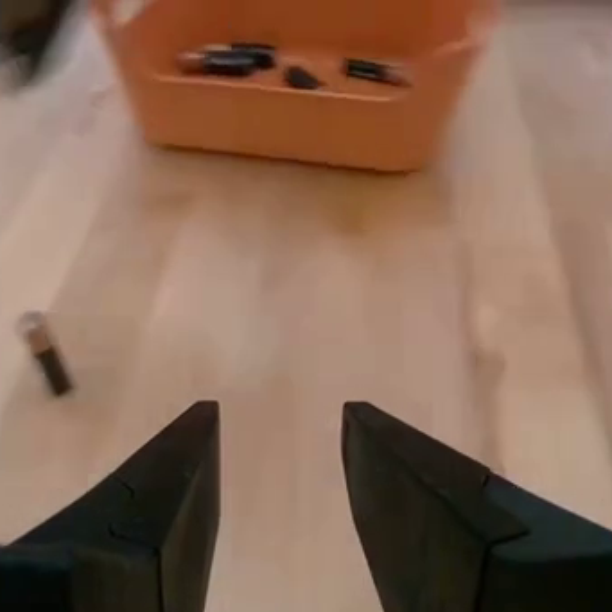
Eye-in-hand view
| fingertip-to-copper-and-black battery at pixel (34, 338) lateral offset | Left: 9 centimetres |
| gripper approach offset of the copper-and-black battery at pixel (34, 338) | 11 centimetres |
